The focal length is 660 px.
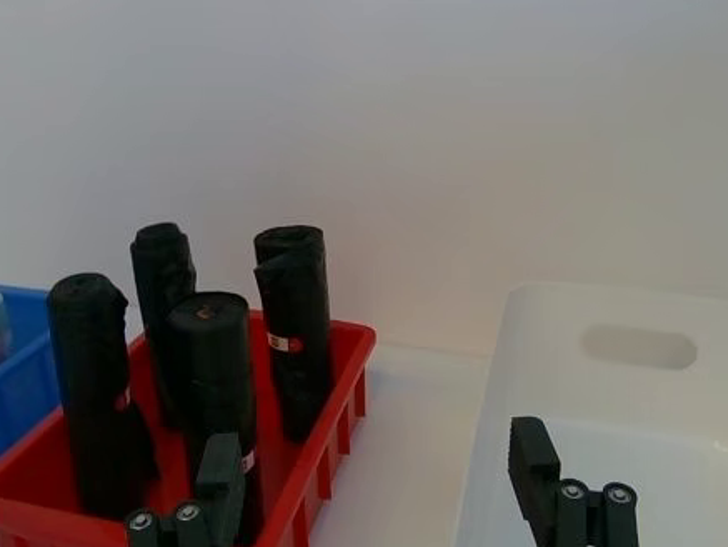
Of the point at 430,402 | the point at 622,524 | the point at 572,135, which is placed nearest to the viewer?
the point at 622,524

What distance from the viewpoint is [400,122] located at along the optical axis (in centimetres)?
53.6

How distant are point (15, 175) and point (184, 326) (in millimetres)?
451

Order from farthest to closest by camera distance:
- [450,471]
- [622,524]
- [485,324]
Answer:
[485,324] > [450,471] > [622,524]

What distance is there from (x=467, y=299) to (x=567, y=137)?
168mm

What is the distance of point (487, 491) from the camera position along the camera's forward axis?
1.301ft

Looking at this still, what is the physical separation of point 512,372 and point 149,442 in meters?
0.258

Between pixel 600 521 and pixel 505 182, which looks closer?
pixel 600 521

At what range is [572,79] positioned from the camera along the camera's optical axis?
0.484 metres

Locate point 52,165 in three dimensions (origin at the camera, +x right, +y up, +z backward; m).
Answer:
(-0.315, 0.109, -0.655)

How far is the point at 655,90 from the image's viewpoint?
471 mm

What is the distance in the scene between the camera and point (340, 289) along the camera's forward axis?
624mm

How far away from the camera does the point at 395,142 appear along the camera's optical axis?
0.546m

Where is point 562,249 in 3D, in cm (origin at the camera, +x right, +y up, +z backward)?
(16.4, 2.0, -54.5)

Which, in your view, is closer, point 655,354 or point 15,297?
point 655,354

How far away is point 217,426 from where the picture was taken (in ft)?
1.150

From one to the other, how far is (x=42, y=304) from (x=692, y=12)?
562mm

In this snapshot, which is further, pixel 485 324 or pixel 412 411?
pixel 485 324

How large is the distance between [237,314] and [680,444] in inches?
13.26

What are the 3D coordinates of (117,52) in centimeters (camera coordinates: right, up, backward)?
(-22.3, 20.0, -58.1)

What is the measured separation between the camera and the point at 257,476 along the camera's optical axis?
1.271 feet

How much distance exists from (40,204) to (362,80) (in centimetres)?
37.9

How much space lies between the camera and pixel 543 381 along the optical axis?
1.642 ft
